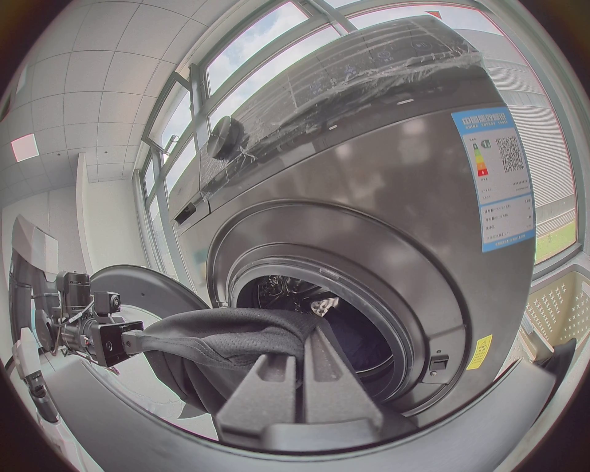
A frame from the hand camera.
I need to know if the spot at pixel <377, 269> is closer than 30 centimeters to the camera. yes
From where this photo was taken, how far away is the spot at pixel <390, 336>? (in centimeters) approximately 13.7 centimeters
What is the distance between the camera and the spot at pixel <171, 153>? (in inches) approximately 67.8 inches
